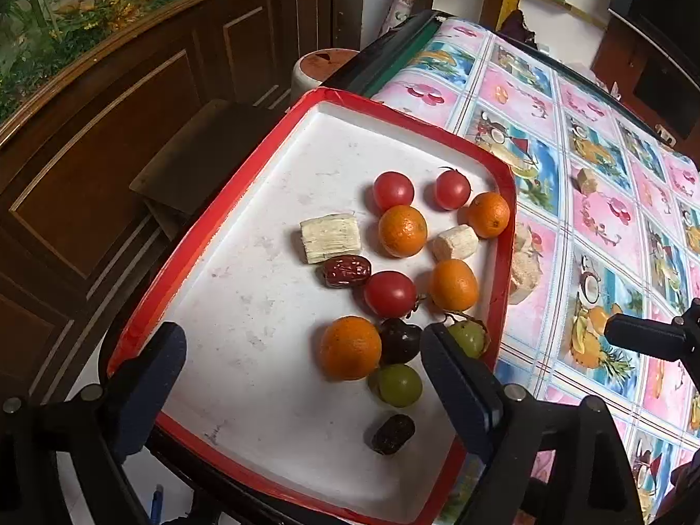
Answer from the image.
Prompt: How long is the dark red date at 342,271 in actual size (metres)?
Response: 0.029 m.

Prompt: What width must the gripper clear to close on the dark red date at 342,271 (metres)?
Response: 0.019 m.

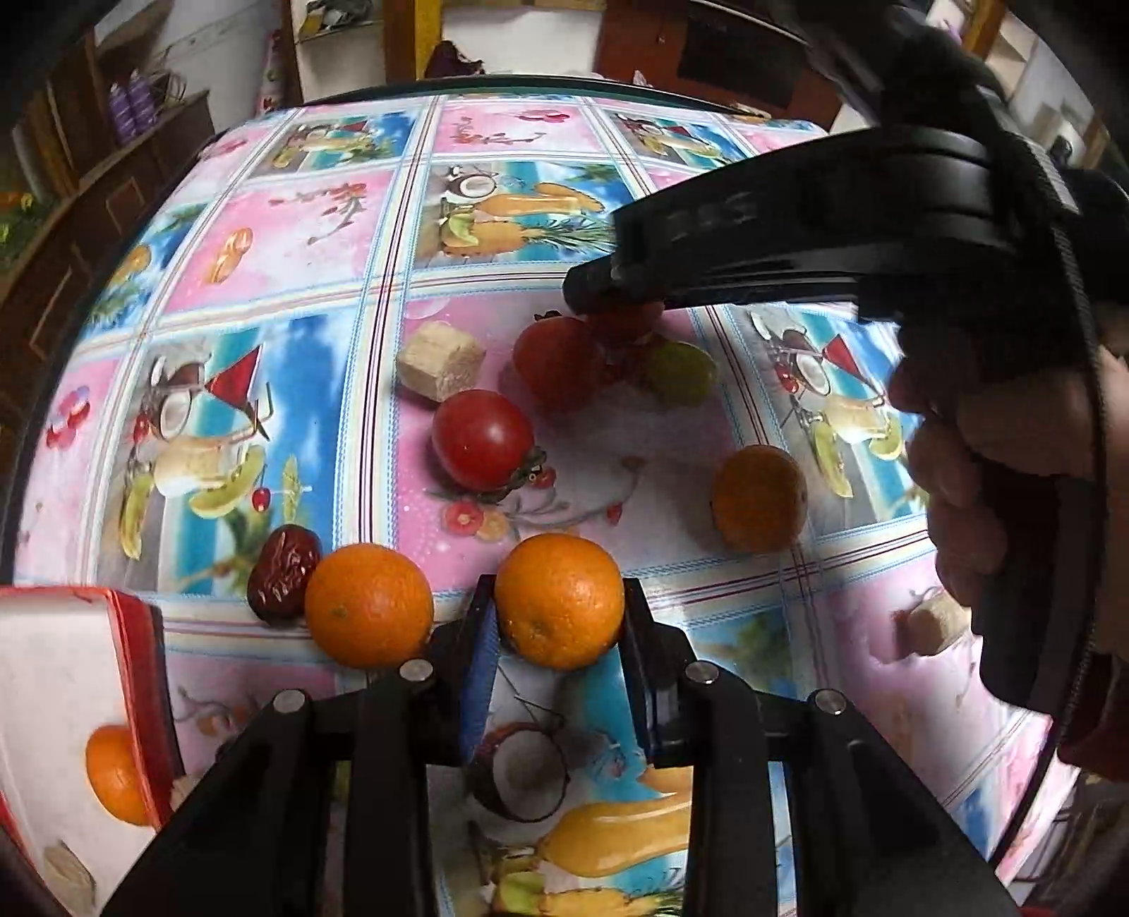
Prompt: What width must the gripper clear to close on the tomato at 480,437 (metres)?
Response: 0.030 m.

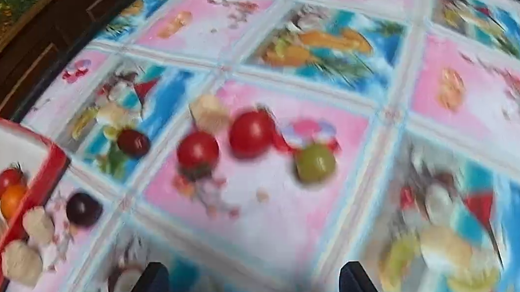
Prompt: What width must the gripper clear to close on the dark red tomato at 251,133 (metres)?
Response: 0.029 m.

